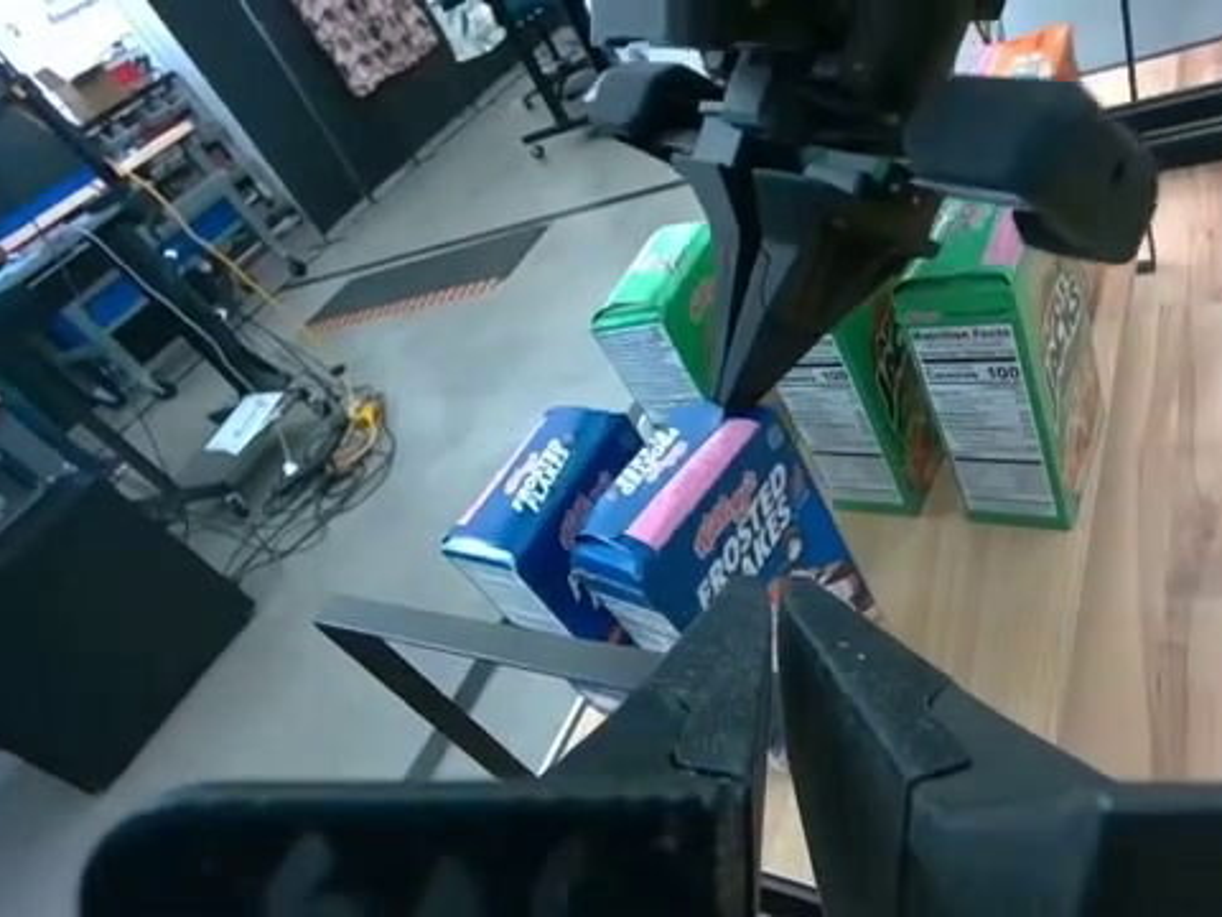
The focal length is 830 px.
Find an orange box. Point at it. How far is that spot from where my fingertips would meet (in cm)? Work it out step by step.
Where the fingertips would meet: at (773, 610), depth ≈ 11.0 cm
Orange box: at (1037, 54), depth ≈ 36.2 cm
Forward = object depth − fingertip depth = 36.2 − 11.0 = 25.2 cm
Right of the fingertips ≈ 14.1 cm
Down from the fingertips ≈ -20.1 cm
Straight-line distance = √(forward² + right² + down²) = √(25.2² + 14.1² + (-20.1)²) = 35.2 cm
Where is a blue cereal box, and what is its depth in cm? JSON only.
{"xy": [716, 510], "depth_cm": 25.1}
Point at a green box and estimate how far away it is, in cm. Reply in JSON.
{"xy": [991, 296], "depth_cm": 26.4}
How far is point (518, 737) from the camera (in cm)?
164.6
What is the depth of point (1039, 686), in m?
0.289
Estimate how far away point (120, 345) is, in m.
3.725
